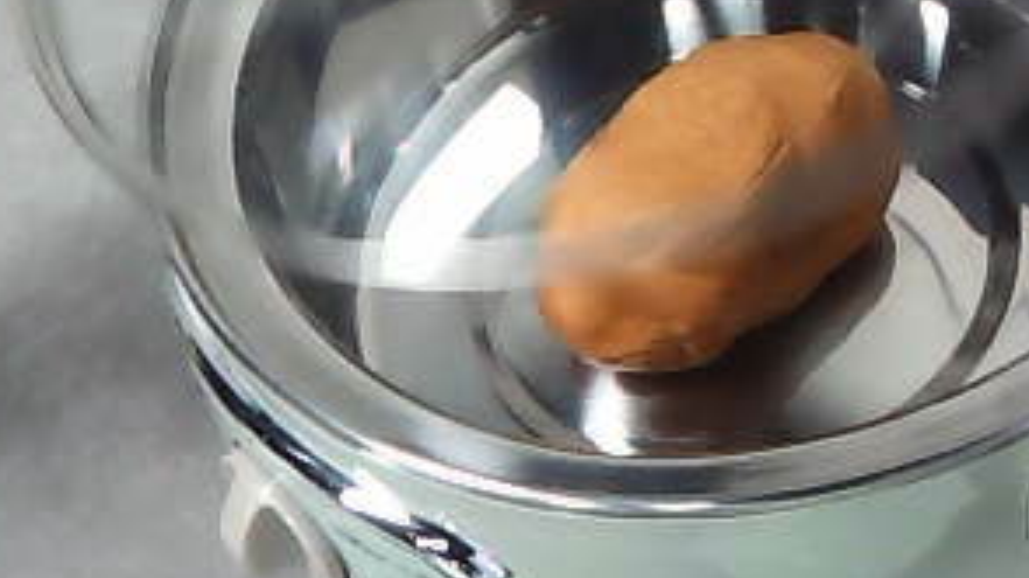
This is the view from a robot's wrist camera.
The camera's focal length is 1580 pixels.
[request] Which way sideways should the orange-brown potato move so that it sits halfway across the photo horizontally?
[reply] left
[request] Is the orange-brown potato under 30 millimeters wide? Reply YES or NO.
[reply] NO
